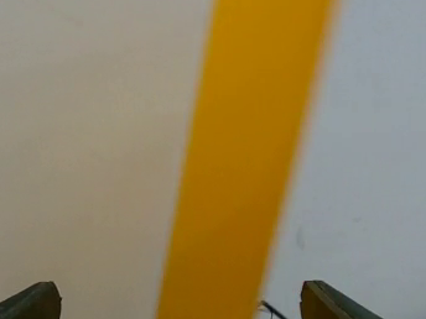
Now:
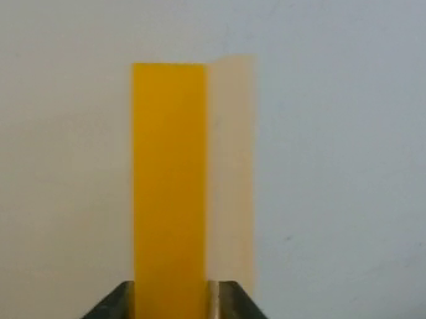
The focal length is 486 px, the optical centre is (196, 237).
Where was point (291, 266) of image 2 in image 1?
[357, 249]
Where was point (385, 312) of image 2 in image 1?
out of view
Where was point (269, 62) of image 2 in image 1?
[350, 27]
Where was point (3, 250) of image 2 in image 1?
[60, 233]
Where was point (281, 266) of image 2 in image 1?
[347, 249]
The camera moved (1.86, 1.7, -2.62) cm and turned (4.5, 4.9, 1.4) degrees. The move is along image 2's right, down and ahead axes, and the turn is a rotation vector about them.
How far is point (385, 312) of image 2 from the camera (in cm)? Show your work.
Same point in image 1: out of view, so can't triangulate
Estimated depth ≈ 66.0 cm
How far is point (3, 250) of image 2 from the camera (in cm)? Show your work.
Same point in image 1: (60, 233)
Lens distortion: small
With the camera's turn undone = (60, 233) rotated by (-4.5, -4.9, -1.4) degrees = (14, 276)
Shift in y = 276 − 250 = 26 px
Pixels from centre = 276 − 237 = 39 px
Depth = (focal length × move down − pixels from centre × move ahead) ÷ shift = (486 × 1.7 − 39 × (-2.62)) ÷ 26 = (826.2 − (-102.18)) ÷ 26 = 928.38 ÷ 26 = 35.7 cm
